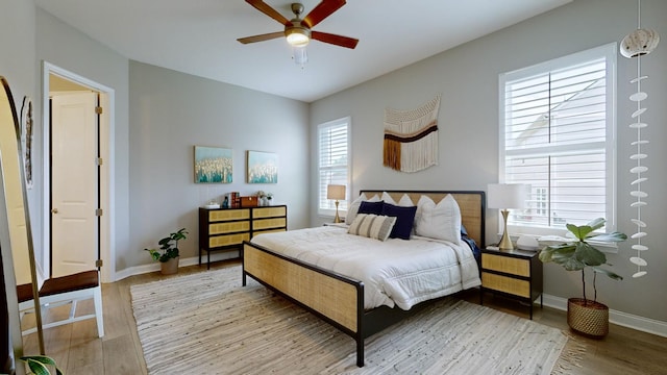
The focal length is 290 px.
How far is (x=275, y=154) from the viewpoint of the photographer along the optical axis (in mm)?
5629

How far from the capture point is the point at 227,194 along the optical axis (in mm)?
5023

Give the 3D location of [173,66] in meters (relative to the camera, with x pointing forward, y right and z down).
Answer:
(4.30, -2.40, -1.82)

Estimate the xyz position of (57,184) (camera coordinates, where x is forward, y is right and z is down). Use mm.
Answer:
(3822, -3671, -35)

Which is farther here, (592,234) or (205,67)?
(205,67)

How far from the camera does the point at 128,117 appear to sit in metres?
4.08

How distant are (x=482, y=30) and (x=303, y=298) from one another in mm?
3510

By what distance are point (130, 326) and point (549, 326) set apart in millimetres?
3751

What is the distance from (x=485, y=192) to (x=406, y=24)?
2118 mm

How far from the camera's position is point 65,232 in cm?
383

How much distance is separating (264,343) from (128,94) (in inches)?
154

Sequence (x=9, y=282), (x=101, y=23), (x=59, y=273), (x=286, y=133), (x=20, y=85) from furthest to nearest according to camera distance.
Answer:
(x=286, y=133), (x=59, y=273), (x=101, y=23), (x=20, y=85), (x=9, y=282)

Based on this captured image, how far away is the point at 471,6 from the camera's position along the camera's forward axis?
2.85 meters

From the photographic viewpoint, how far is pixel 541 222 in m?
3.03

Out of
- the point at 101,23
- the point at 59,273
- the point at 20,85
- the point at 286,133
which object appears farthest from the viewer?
the point at 286,133

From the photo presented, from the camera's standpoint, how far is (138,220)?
4176 millimetres

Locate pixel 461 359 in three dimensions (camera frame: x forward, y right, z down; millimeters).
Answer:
(2068, 920, 1243)

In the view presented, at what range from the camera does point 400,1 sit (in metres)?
2.77

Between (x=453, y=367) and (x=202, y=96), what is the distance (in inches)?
193

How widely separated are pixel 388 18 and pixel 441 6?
1.72 feet

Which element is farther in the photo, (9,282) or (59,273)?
(59,273)

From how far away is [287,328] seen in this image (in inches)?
99.5

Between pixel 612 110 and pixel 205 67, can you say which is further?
pixel 205 67
